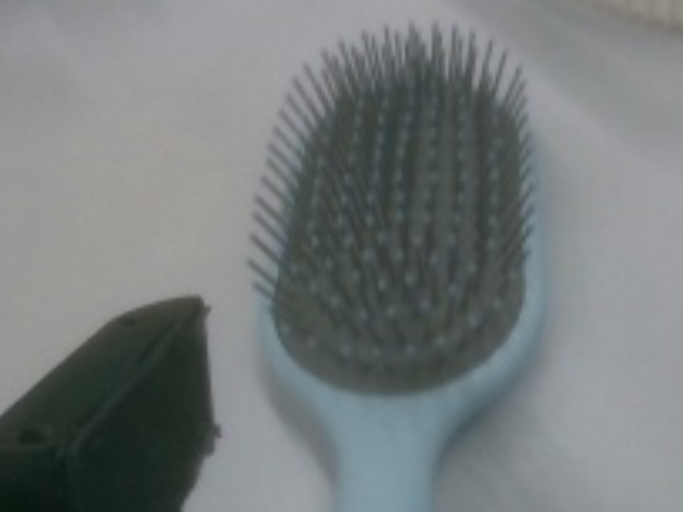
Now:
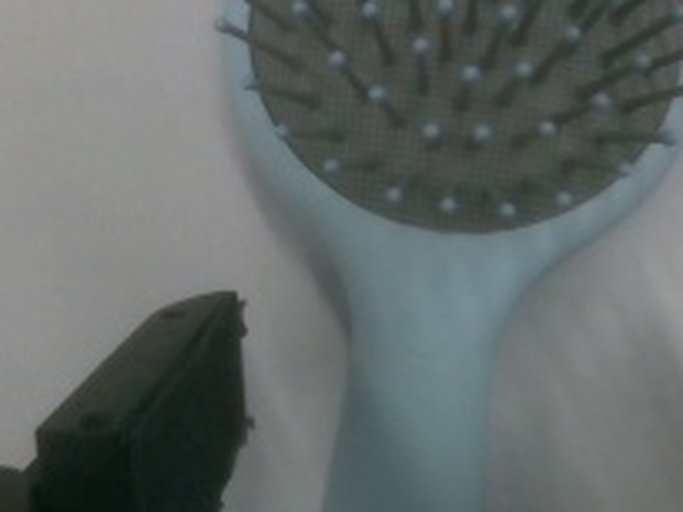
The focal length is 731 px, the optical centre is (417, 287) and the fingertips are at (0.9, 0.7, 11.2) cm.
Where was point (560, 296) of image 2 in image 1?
[485, 452]
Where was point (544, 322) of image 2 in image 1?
[476, 472]
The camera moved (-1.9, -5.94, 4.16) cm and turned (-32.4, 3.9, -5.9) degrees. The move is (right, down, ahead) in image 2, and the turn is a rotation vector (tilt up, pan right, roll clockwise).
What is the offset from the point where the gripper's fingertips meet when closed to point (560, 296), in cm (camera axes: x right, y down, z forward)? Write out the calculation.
Same point in image 1: (485, 452)
Lens distortion: small
Without the rotation = (485, 452) rotated by (32.4, -3.9, 5.9) degrees = (440, 30)
Parallax in y = 30 − 296 = -266 px
Pixels from centre = 30 − 287 = -257 px
Depth = (focal length × move down − pixels from centre × move ahead) ÷ parallax = (731 × (-5.94) − (-257) × 4.16) ÷ (-266) = (-4342.14 − (-1069.12)) ÷ (-266) = -3273.02 ÷ (-266) = 12.3 cm
Right of the camera = (x − centre x) × depth ÷ focal length = (560 − 417) × 12.3 ÷ 731 = 2.4 cm
Down from the camera = (y − centre y) × depth ÷ focal length = (296 − 287) × 12.3 ÷ 731 = 0.2 cm
From the fingertips = (right, down, depth) − fingertips = (2.4, 0.2, 12.3) − (0.9, 0.7, 11.2) = (1.5, -0.5, 1.1) cm
Between the fingers? maybe
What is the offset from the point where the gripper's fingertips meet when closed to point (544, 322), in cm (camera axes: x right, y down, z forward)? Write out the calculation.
Same point in image 1: (476, 472)
Lens distortion: small
Without the rotation = (476, 472) rotated by (32.4, -3.9, 5.9) degrees = (428, 50)
Parallax in y = 50 − 322 = -272 px
Pixels from centre = 50 − 287 = -237 px
Depth = (focal length × move down − pixels from centre × move ahead) ÷ parallax = (731 × (-5.94) − (-237) × 4.16) ÷ (-272) = (-4342.14 − (-985.92)) ÷ (-272) = -3356.22 ÷ (-272) = 12.3 cm
Right of the camera = (x − centre x) × depth ÷ focal length = (544 − 417) × 12.3 ÷ 731 = 2.1 cm
Down from the camera = (y − centre y) × depth ÷ focal length = (322 − 287) × 12.3 ÷ 731 = 0.6 cm
From the fingertips = (right, down, depth) − fingertips = (2.1, 0.6, 12.3) − (0.9, 0.7, 11.2) = (1.2, -0.1, 1.1) cm
Between the fingers? maybe
